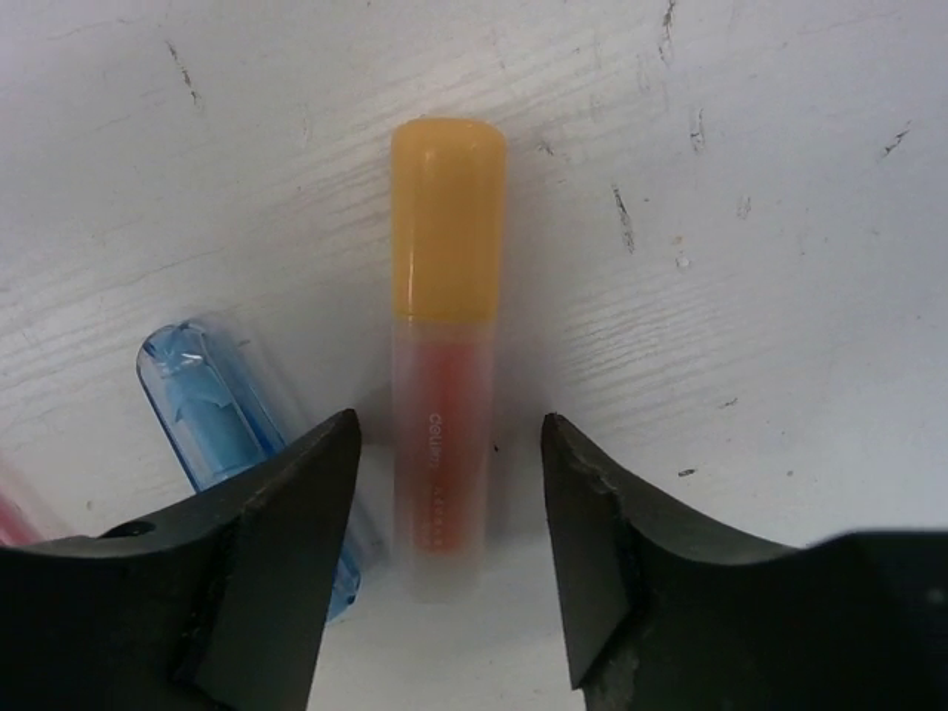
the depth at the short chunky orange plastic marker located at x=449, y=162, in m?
0.116
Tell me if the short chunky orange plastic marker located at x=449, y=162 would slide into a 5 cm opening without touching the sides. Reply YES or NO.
YES
